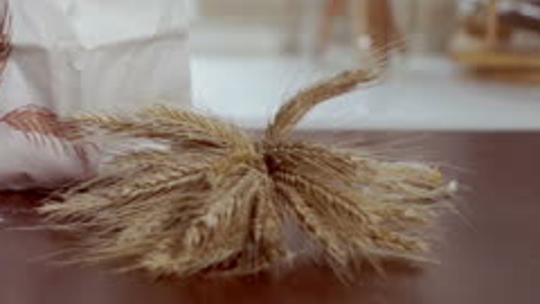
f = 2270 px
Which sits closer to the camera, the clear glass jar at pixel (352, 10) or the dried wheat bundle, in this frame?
The dried wheat bundle
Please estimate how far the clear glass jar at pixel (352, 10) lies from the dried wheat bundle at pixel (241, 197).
141 cm
